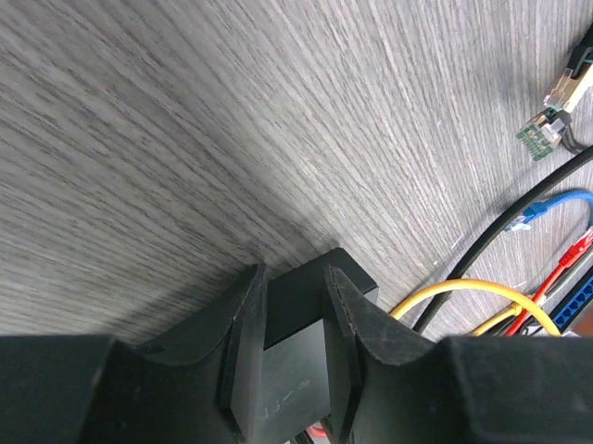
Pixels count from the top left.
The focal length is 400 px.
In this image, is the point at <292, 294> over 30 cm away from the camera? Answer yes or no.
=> No.
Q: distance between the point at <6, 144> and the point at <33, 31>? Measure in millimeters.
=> 24
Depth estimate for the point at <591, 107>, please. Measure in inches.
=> 8.8
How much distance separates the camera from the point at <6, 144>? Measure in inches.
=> 3.2
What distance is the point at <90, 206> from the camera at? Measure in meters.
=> 0.099
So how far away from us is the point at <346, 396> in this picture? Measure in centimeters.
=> 7.7
